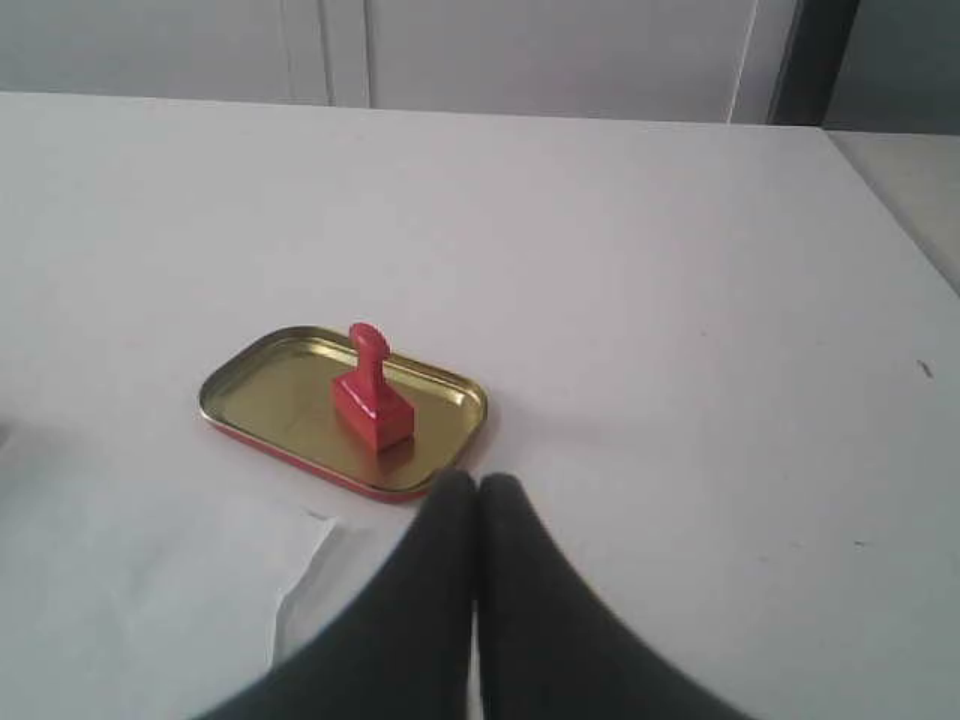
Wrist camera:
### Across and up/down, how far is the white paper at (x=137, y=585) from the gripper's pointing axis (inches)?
Left by 5.1in; down by 4.8in.

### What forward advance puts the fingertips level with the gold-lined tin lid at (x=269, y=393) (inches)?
9.3in.

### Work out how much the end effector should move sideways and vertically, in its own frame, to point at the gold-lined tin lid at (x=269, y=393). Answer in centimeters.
Left by 10.2cm; down by 8.9cm.

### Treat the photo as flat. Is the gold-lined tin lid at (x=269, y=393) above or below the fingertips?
Above.

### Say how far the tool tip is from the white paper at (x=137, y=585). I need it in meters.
0.223m.

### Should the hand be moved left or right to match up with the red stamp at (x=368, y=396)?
Left.

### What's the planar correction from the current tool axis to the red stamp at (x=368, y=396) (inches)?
Left by 1.9in; down by 3.0in.

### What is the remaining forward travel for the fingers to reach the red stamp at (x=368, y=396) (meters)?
0.207m.

